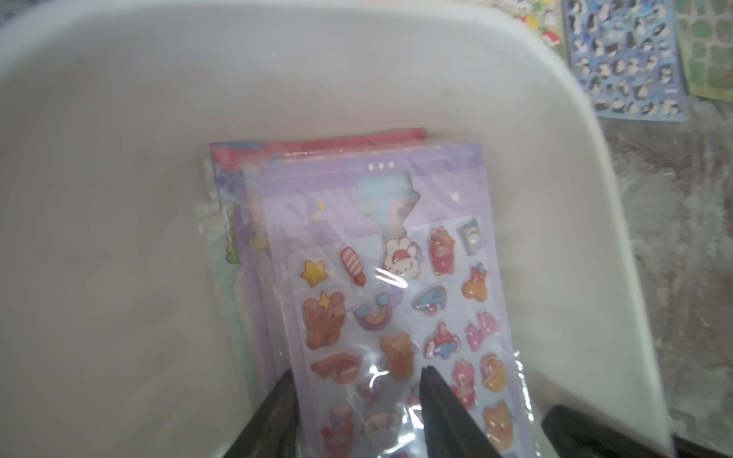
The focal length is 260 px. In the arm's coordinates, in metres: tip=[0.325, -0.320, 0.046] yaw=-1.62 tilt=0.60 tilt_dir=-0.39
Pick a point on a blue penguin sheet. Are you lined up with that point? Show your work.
Blue penguin sheet: at (624, 64)
Spot straight below the gripper: (361, 378)
Error right in the image: about 0.185 m
Error up in the image: about 0.161 m
Image right, in the arm's axes = (cos(yaw), sin(yaw)) = (cos(-1.62), sin(-1.62)) = (-0.049, -0.999)
Image up, in the arm's axes = (-sin(yaw), cos(yaw)) = (0.999, -0.049)
Move = error right * image right + error up * image up = 0.185 * (-0.049, -0.999) + 0.161 * (0.999, -0.049) = (0.152, -0.193) m
Target = tip + move = (0.325, -0.320) + (0.152, -0.193) = (0.477, -0.513) m
Distance to move = sqrt(0.152^2 + (-0.193)^2) = 0.246 m
Lined up (within 0.02 m)? 0.246 >= 0.02, so no
